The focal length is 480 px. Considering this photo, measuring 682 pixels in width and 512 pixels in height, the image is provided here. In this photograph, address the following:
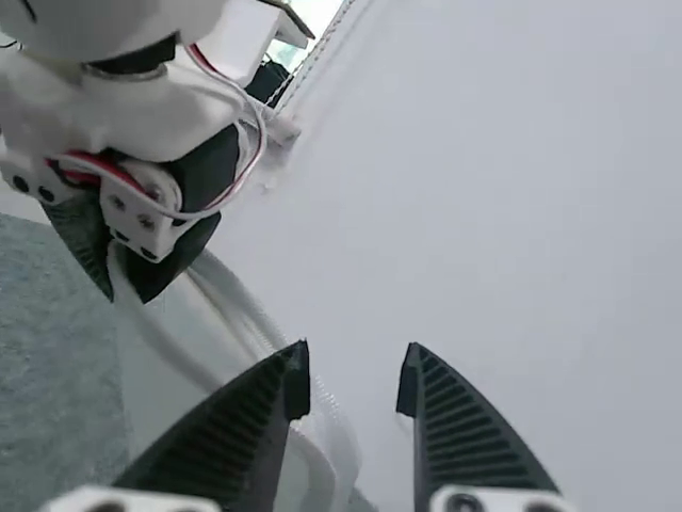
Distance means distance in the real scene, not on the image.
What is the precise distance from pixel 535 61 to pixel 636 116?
113 mm

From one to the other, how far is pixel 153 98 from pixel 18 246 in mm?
512

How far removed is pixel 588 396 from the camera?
1.259ft

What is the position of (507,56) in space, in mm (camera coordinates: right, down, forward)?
(159, -205, 493)

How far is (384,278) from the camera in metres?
0.49

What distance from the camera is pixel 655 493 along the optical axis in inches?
13.65

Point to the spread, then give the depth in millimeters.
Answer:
[353, 357], 484 millimeters

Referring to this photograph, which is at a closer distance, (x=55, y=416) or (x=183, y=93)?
(x=183, y=93)

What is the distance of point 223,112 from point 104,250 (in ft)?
0.20

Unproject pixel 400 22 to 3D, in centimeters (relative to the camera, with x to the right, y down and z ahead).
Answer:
(5.6, -27.2, 56.1)

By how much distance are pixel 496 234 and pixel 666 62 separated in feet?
0.69

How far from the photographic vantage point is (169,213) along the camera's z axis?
13.1 centimetres

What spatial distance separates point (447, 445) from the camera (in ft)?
0.29

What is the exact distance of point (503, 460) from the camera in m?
0.08

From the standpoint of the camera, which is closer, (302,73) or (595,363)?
(595,363)

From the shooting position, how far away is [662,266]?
15.15 inches

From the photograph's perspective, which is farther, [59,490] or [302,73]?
[302,73]

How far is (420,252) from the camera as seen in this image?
0.48m
